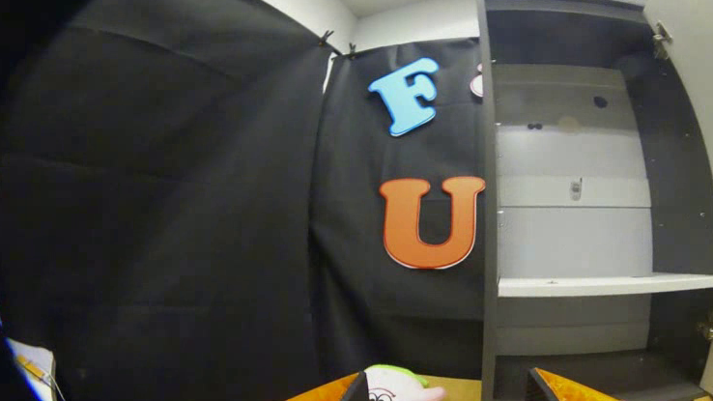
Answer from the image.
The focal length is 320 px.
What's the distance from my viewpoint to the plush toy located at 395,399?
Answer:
It's about 439 mm away.
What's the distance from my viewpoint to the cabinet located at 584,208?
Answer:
It's about 505 mm away.
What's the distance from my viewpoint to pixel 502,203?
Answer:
It's about 592 mm away.
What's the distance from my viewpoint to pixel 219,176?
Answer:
It's about 835 mm away.
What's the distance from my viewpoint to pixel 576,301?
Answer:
It's about 446 mm away.
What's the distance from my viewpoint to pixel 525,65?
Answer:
It's about 646 mm away.
